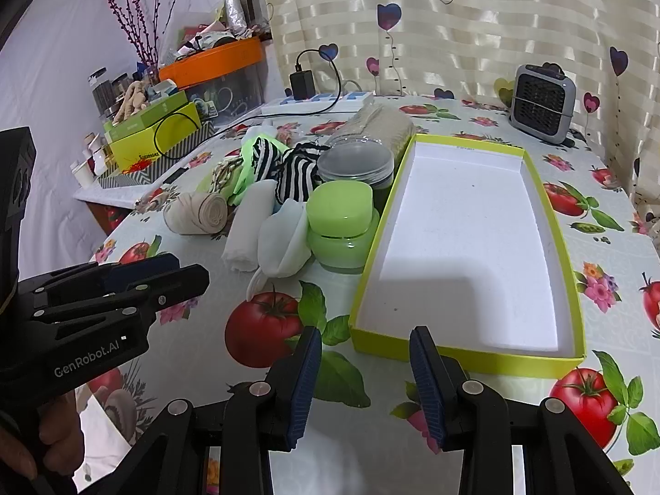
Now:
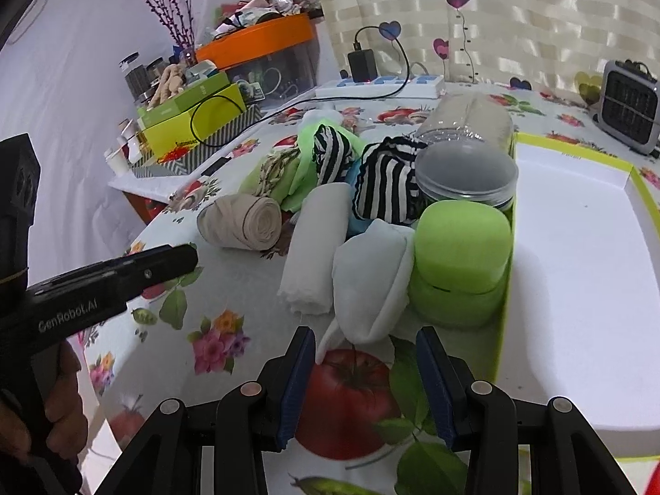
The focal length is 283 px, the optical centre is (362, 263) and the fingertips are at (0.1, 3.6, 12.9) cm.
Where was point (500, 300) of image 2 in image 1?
[370, 244]
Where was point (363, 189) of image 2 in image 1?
[283, 182]
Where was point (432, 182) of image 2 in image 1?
[328, 172]
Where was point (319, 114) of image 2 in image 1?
[259, 129]
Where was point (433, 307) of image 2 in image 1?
[325, 254]
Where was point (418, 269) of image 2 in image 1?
[310, 226]
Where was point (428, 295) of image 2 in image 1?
[319, 244]
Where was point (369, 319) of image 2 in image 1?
[278, 259]
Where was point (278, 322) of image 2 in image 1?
[223, 280]
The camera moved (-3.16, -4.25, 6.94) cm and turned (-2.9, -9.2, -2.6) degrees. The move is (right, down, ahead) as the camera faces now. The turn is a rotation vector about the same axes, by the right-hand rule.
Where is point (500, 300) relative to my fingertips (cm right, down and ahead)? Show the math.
In image 1: (370, 244)
Lens distortion: too large to triangulate
Estimated depth ≈ 13.3 cm
Right of the camera ≈ 7.1 cm
Down from the camera ≈ 1.9 cm
Offset = (right, down, depth) - fingertips = (7.1, 1.9, 13.3) - (0.1, 3.6, 12.9) = (7.0, -1.7, 0.4) cm
Between the fingers? no
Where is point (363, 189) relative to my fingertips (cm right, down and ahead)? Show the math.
In image 1: (283, 182)
Lens distortion: too large to triangulate
Estimated depth ≈ 19.0 cm
Right of the camera = (x - centre x) · depth / focal length = (363 - 362) · 19.0 / 283 = 0.1 cm
Down from the camera = (y - centre y) · depth / focal length = (189 - 263) · 19.0 / 283 = -5.0 cm
Offset = (right, down, depth) - fingertips = (0.1, -5.0, 19.0) - (0.1, 3.6, 12.9) = (0.0, -8.6, 6.1) cm
Between the fingers? no
